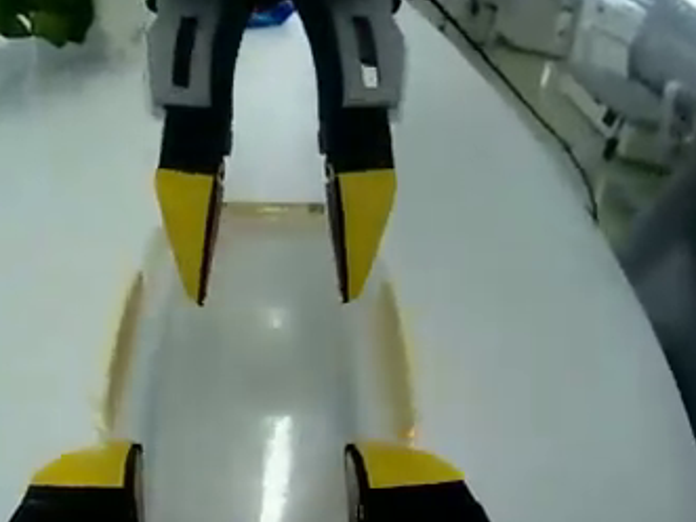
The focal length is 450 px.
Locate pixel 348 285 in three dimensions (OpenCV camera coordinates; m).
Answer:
(0.000, 0.009, 0.167)

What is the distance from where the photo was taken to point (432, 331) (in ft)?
0.895

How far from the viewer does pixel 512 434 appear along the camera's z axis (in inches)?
9.10

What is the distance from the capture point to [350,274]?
0.165 m

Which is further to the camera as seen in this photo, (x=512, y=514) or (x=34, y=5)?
(x=34, y=5)

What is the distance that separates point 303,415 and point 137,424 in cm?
8.6

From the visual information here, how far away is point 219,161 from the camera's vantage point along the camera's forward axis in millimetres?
144

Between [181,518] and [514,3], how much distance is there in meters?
3.892

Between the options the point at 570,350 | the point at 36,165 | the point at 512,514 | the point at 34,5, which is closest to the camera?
the point at 512,514

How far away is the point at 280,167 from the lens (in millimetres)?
362

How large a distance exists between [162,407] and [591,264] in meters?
0.341

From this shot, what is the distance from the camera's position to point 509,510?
0.657 feet

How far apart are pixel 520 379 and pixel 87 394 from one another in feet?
0.827

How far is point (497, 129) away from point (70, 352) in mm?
465

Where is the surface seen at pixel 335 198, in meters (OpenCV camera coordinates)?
(-0.004, -0.022, 0.156)

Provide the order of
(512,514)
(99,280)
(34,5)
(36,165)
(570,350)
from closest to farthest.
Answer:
(512,514), (99,280), (570,350), (36,165), (34,5)

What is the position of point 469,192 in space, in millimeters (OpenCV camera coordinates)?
(109, -58, 379)

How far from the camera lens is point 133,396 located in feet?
0.681

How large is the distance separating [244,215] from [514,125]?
351 millimetres

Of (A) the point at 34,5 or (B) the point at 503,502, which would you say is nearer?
(B) the point at 503,502

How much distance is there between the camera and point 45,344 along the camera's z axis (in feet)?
0.699

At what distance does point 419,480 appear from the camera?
0.290 feet

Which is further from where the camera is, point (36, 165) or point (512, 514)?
point (36, 165)
